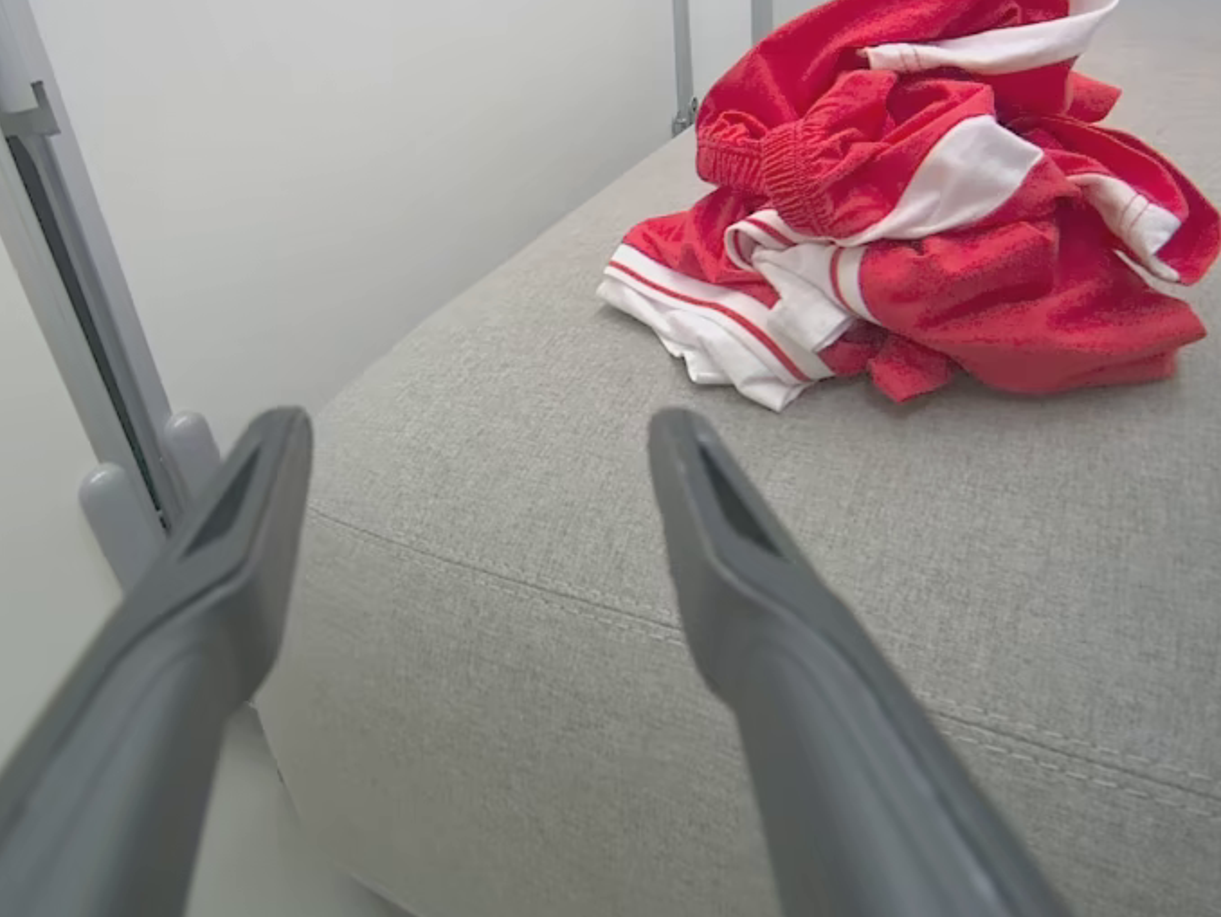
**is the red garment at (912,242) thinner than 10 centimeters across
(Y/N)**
N.

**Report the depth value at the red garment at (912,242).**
Approximately 31.3 centimeters.

